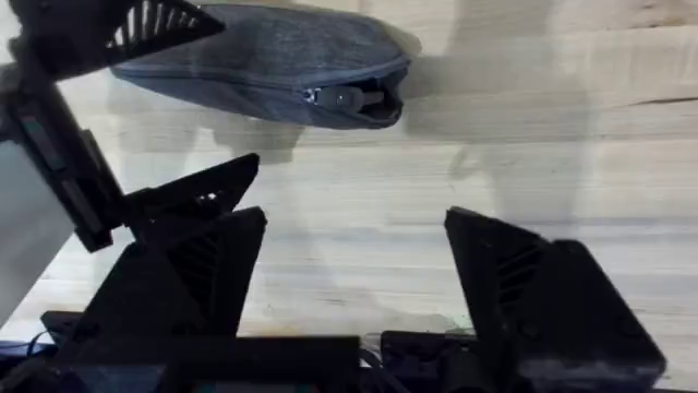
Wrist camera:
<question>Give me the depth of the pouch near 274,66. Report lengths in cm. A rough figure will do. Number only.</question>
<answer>29</answer>
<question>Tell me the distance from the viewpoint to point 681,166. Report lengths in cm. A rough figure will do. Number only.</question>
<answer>34</answer>
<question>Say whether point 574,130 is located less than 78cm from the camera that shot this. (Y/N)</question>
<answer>Y.</answer>
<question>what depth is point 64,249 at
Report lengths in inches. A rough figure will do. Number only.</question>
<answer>21</answer>
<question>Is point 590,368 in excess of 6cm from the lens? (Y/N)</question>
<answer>Y.</answer>
